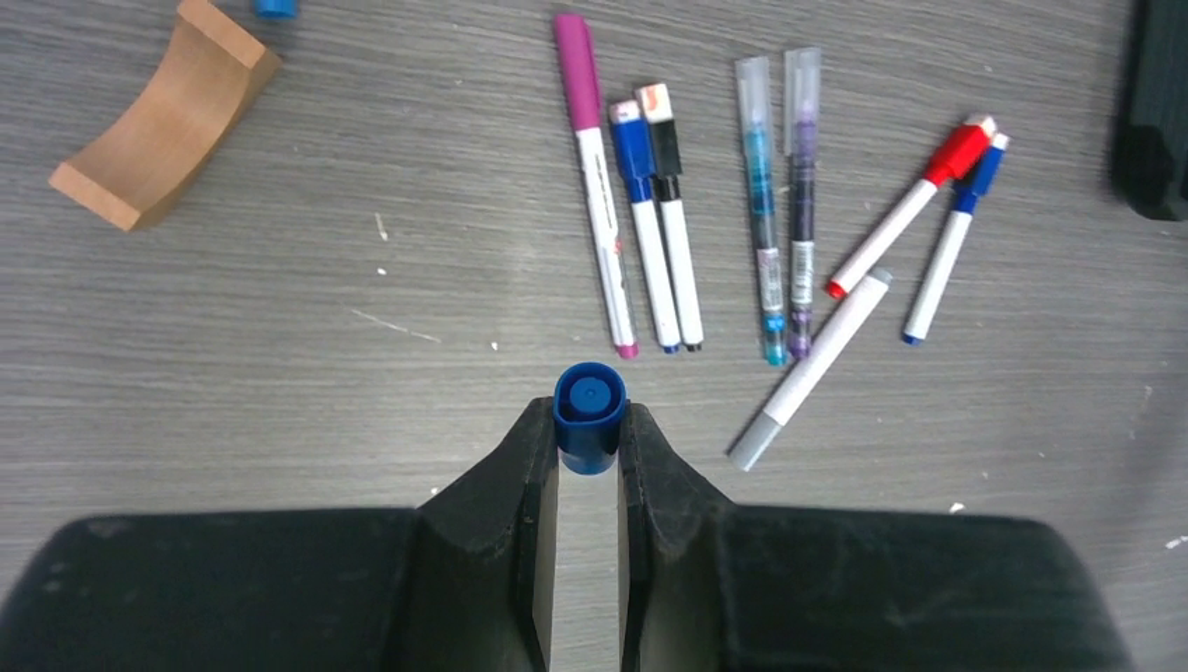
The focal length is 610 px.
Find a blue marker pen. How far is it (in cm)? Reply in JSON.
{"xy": [971, 188], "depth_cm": 29.5}
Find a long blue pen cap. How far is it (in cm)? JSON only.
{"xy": [591, 391], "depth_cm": 13.0}
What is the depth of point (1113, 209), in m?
0.340
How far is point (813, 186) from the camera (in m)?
0.274
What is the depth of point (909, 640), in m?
0.030
